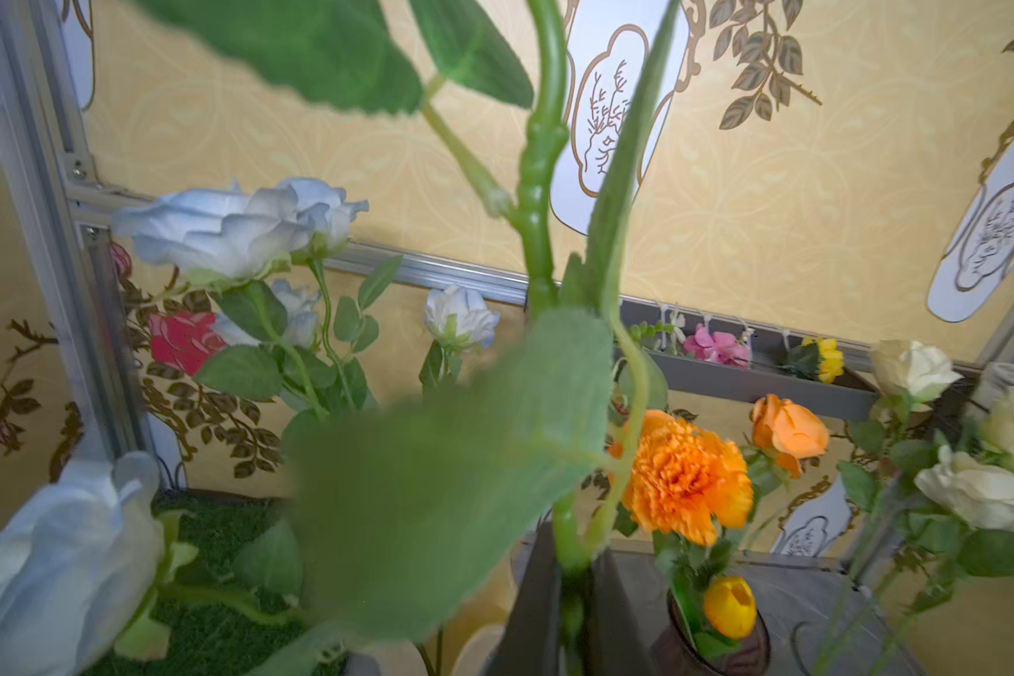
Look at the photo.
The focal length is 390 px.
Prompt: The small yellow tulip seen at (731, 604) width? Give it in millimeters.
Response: 36

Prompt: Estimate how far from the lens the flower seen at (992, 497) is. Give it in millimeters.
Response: 321

